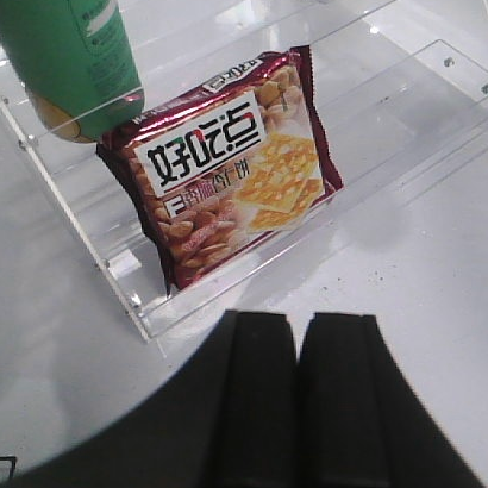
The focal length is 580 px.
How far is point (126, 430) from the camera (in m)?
0.07
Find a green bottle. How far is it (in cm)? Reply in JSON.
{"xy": [62, 33], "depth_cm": 30.1}
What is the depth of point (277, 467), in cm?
7.3
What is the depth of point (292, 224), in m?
0.42
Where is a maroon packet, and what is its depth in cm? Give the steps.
Location: (235, 183)
Edges: (138, 214), (319, 121)
Size in the image = sqrt((319 - 138)^2 + (214 - 121)^2) = 203 px
Physical size ≈ 13.5 cm
Distance from the camera = focal length * physical size / size in the image = 580 * 13.5 / 203 = 38.6 cm
